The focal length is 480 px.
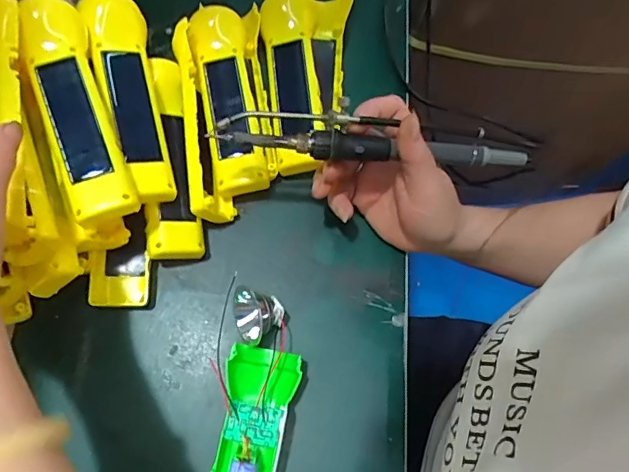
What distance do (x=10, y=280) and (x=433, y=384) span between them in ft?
1.237

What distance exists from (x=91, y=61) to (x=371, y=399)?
332 mm

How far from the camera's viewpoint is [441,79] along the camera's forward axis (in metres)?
0.821

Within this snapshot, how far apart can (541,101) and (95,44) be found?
0.751 metres

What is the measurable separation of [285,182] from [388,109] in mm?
114

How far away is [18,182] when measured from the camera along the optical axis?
0.974 feet

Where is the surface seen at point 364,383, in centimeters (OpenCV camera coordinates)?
(3.7, 11.2, 35.7)

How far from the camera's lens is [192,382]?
0.354 meters

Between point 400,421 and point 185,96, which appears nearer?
point 400,421

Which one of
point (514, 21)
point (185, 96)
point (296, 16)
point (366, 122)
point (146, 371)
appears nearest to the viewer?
point (366, 122)

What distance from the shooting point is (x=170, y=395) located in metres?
0.350

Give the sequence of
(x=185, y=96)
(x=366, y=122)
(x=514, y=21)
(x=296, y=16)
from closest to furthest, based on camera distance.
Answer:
(x=366, y=122) → (x=185, y=96) → (x=296, y=16) → (x=514, y=21)

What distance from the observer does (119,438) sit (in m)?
0.334

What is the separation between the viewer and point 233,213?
15.19 inches

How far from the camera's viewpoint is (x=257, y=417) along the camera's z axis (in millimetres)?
320

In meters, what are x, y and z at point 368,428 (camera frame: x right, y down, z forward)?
(0.040, 0.142, 0.345)

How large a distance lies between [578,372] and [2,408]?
26.7 cm

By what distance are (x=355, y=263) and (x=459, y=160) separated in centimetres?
11.3

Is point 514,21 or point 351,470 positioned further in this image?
point 514,21

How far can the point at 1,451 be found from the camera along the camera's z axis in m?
0.181

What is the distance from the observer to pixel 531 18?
2.282 ft

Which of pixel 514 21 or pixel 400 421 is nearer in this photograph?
pixel 400 421

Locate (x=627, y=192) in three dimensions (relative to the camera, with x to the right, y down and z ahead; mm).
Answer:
(224, -31, 349)
